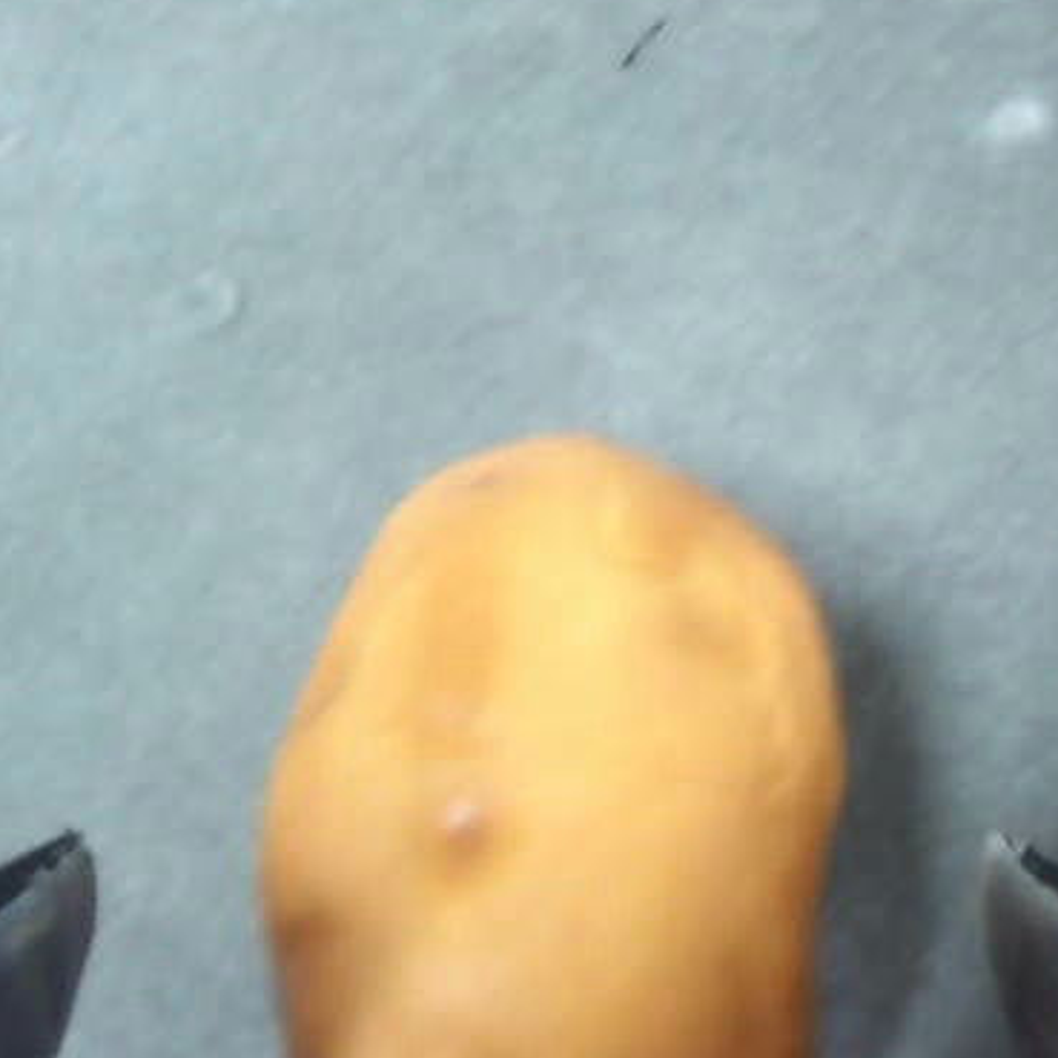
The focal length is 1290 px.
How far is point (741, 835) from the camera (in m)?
0.126
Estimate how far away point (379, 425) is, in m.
0.225
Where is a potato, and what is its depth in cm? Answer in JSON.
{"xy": [554, 838], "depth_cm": 12.2}
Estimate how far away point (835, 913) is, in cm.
16.8
